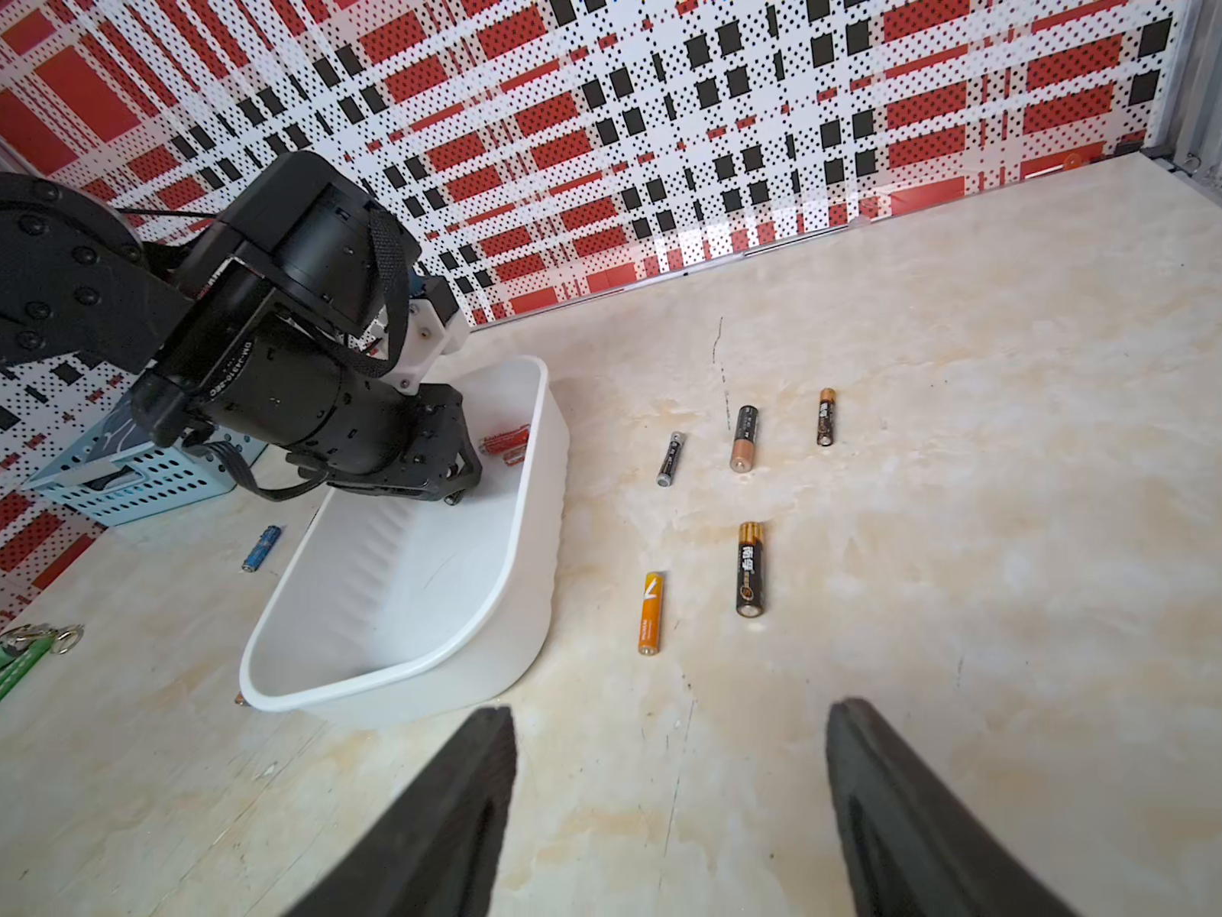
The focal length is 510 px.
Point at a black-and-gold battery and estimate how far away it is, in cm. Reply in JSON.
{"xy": [753, 539], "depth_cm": 28.6}
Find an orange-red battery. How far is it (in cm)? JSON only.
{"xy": [656, 578], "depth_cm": 29.4}
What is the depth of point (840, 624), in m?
0.250
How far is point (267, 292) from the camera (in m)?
0.234
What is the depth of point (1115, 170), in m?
0.436
